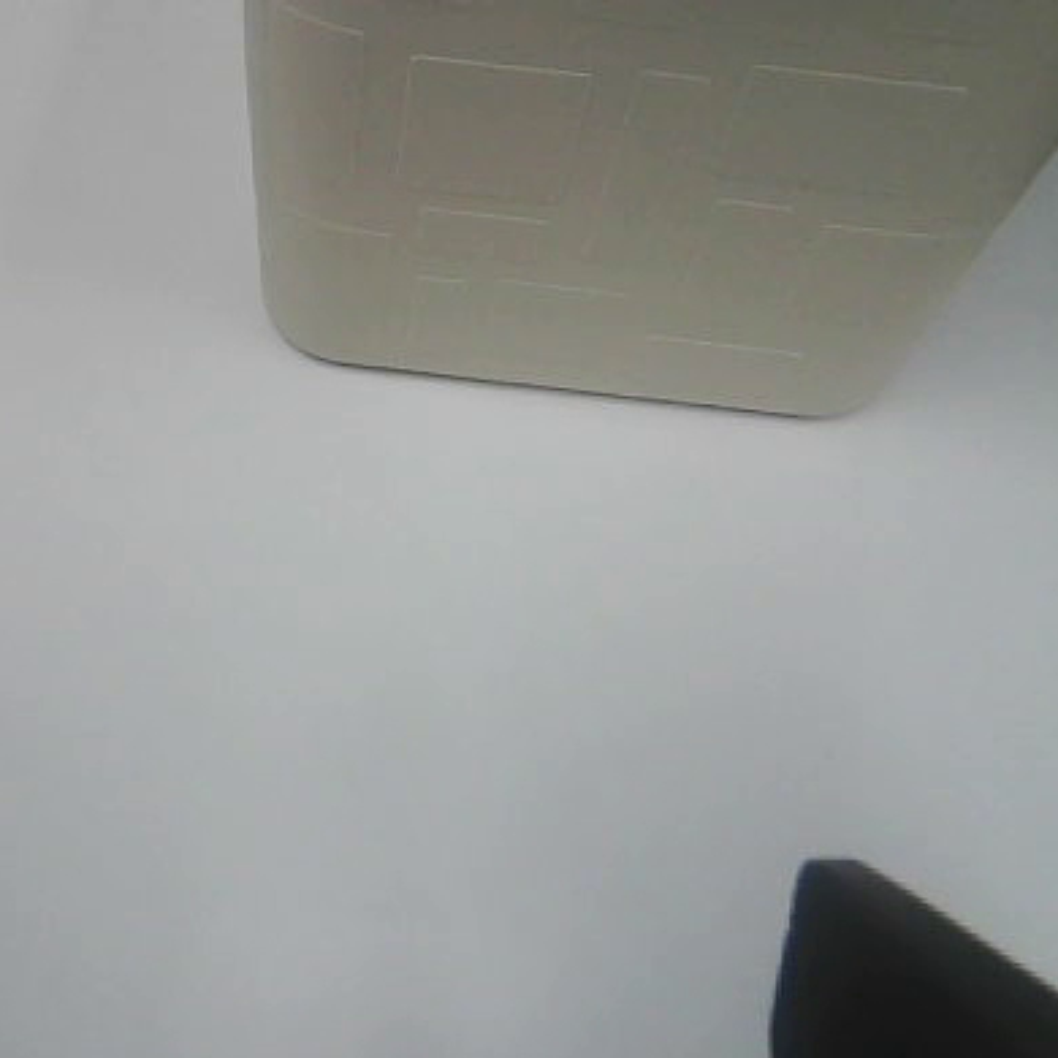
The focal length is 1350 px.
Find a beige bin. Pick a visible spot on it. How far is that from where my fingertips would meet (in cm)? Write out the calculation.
Where the fingertips would meet: pixel (344, 956), depth ≈ 12.0 cm
Beige bin: pixel (668, 191), depth ≈ 38.1 cm
Ahead = object depth - fingertip depth = 38.1 - 12.0 = 26.1 cm
Right of the fingertips ≈ 9.1 cm
Down from the fingertips ≈ -14.7 cm
Distance = √(ahead² + right² + down²) = √(26.1² + 9.1² + (-14.7)²) = 31.3 cm
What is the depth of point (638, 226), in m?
0.395
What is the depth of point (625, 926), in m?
0.357
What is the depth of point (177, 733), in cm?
38.7
